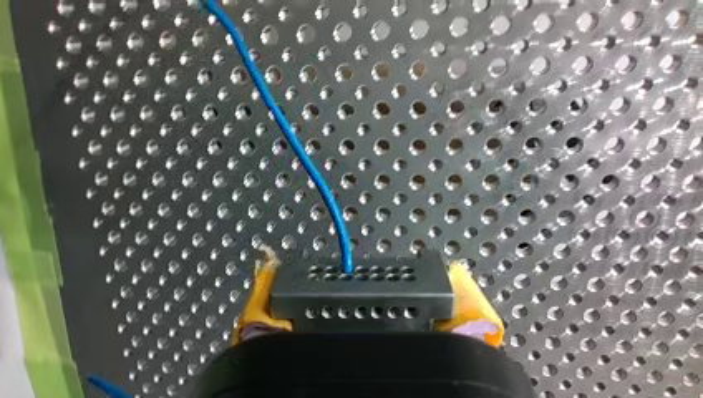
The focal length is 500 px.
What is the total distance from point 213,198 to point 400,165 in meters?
0.118

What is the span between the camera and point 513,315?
0.302 meters

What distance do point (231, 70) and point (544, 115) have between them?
0.172 m

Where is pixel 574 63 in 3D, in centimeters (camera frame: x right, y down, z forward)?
(11.0, -7.4, 24.9)

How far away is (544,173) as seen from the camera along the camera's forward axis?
0.270 m

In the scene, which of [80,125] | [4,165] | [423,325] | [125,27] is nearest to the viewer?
[423,325]

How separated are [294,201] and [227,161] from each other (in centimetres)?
4.6

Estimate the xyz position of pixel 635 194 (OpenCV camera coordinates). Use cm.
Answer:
(14.9, -1.0, 26.5)

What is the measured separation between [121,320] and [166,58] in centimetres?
18.9

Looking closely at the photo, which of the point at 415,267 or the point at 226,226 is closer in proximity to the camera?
the point at 415,267

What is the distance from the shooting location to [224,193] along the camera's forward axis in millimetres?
308

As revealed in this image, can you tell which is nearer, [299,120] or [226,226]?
[299,120]

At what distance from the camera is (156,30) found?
281 mm

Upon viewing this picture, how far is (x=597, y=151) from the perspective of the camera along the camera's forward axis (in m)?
0.261

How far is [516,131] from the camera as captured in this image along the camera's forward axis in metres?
0.266

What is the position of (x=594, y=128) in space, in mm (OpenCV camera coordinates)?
(124, -44, 259)

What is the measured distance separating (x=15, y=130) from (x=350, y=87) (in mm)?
220

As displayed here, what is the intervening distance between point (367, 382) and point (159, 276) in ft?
0.973

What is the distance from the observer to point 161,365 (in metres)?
0.365

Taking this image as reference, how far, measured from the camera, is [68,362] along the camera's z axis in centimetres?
38.1

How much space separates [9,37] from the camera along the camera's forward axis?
11.74 inches

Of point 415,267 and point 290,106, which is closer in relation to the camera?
point 415,267

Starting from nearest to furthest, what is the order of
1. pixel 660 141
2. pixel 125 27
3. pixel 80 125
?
pixel 660 141, pixel 125 27, pixel 80 125
